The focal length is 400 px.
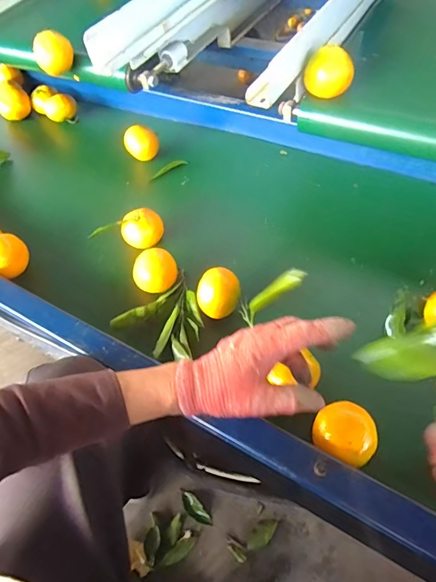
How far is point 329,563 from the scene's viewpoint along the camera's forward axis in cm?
71.0

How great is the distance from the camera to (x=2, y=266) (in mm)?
605

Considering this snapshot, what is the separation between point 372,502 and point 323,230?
0.383m

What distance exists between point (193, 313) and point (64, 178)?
437 millimetres

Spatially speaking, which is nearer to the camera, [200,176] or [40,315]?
[40,315]

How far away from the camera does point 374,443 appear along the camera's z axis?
0.426m

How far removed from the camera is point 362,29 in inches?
27.05

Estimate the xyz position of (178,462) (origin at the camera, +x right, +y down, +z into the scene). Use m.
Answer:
(-0.081, 0.350, 0.820)

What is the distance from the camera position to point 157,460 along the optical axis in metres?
0.821

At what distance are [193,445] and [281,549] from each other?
0.805 feet

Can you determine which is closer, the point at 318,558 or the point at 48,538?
the point at 48,538

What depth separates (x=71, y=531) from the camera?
1.266 ft

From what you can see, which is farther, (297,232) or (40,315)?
(297,232)

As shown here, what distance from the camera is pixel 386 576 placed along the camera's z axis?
702 mm

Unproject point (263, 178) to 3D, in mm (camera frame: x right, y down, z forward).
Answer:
(81, -200, 713)

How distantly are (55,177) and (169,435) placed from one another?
0.569 m

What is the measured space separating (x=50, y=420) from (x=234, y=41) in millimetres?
830

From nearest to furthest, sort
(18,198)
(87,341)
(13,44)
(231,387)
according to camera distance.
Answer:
(231,387) < (87,341) < (18,198) < (13,44)

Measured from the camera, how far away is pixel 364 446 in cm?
42.5

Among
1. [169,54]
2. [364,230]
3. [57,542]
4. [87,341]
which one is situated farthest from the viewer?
[169,54]

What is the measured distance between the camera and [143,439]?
0.829 meters

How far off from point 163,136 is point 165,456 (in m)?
0.642

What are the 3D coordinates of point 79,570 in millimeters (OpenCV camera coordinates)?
(-132, 265, 379)
